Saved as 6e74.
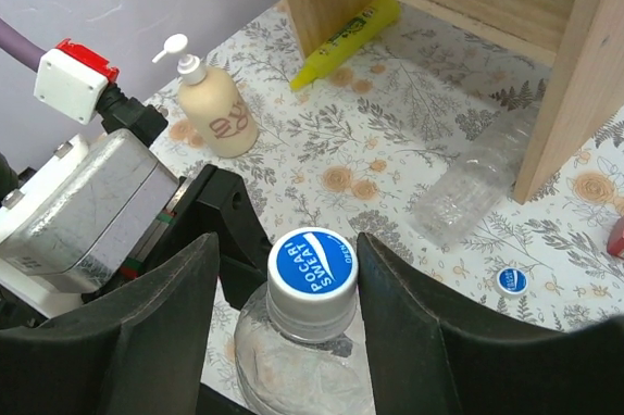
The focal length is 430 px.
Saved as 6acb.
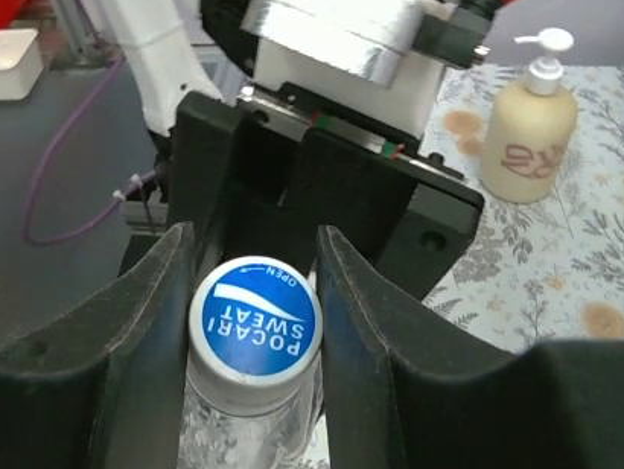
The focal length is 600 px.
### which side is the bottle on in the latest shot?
right

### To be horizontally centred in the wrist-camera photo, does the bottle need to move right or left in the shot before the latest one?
right

